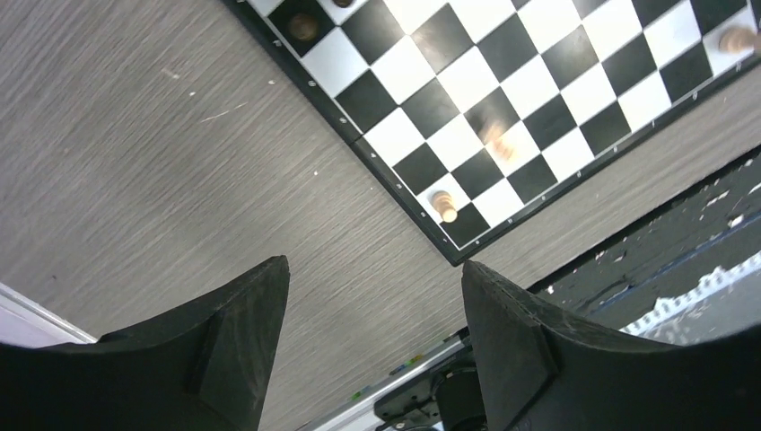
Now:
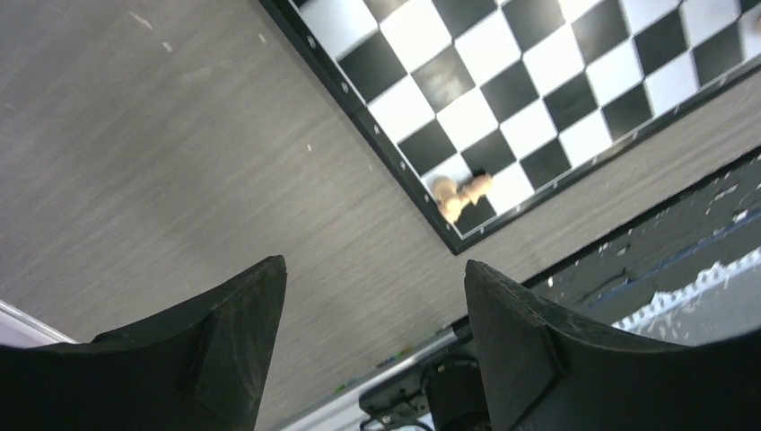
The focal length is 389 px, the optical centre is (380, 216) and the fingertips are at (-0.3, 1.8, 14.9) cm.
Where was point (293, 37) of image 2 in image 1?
[297, 81]
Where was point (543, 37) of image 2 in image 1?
[518, 67]
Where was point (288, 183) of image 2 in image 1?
[299, 205]
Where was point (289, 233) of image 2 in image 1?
[302, 251]
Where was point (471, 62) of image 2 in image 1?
[453, 93]
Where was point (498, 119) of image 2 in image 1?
[483, 141]
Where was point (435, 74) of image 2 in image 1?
[422, 104]
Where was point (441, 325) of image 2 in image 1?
[448, 333]
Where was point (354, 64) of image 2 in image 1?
[350, 99]
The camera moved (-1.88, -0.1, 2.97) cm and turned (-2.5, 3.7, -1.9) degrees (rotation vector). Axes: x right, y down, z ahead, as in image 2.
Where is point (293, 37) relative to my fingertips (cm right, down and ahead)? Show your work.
In image 1: (297, 81)
Lens distortion: small
Corrected for the turn = (297, 81) rotated by (2.5, -3.7, 1.9) degrees = (274, 56)
Parallax in x = 274 - 293 = -19 px
Pixels from centre = 274 - 380 = -106 px
Depth = (focal length * move right - pixels from centre * move ahead) / parallax = (389 * (-1.88) - (-106) * 2.97) / (-19) = (-731.32 - (-314.82)) / (-19) = -416.5 / (-19) = 21.9 cm
Right of the camera = (x - centre x) * depth / focal length = (293 - 380) * 21.9 / 389 = -4.9 cm
Down from the camera = (y - centre y) * depth / focal length = (37 - 216) * 21.9 / 389 = -10.1 cm
From the fingertips = (right, down, depth) - fingertips = (-4.9, -10.1, 21.9) - (-0.3, 1.8, 14.9) = (-4.6, -11.9, 7.0) cm
Between the fingers? no
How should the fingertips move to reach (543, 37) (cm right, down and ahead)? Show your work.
In image 1: (518, 67)
Lens distortion: small
Corrected for the turn = (518, 67) rotated by (2.5, -3.7, 1.9) degrees = (498, 55)
Parallax in x = 498 - 543 = -45 px
Pixels from centre = 498 - 380 = 118 px
Depth = (focal length * move right - pixels from centre * move ahead) / parallax = (389 * (-1.88) - 118 * 2.97) / (-45) = (-731.32 - 350.46) / (-45) = -1081.78 / (-45) = 24.0 cm
Right of the camera: about 10.1 cm
Down from the camera: about -11.2 cm
From the fingertips = (right, down, depth) - fingertips = (10.1, -11.2, 24.0) - (-0.3, 1.8, 14.9) = (10.4, -13.0, 9.1) cm
Between the fingers? no
